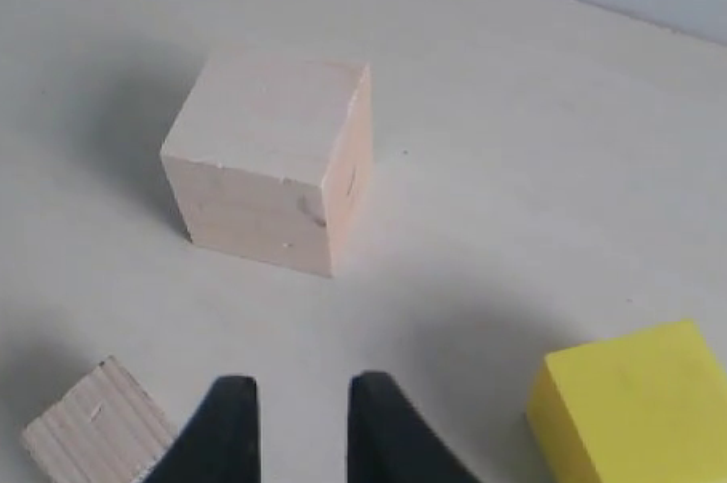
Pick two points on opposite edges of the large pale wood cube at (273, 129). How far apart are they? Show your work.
Actual size ~ 10.7 cm
Edge pixels: (245, 256), (290, 54)
Size in pixels = sqrt((290 - 245)**2 + (256 - 54)**2) = 207 px
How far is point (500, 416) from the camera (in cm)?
36.0
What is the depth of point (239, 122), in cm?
36.9
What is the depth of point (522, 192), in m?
0.430
